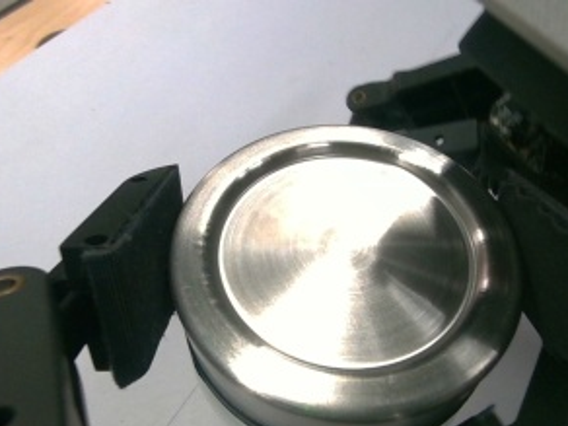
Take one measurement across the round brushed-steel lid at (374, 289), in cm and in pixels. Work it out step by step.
Real size ~ 7.0 cm
Endpoints: (174, 289), (518, 289)
Size in pixels = 518 - 174 = 344 px
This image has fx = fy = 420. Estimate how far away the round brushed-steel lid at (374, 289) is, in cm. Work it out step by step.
Distance from the camera = focal length * real size / size in pixels = 420 * 7.0 / 344 = 8.5 cm
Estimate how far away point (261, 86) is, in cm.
33.6
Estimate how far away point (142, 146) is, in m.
0.306
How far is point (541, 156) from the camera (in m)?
0.114
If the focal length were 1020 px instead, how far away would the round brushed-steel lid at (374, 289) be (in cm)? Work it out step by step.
Distance from the camera = focal length * real size / size in pixels = 1020 * 7.0 / 344 = 20.8 cm
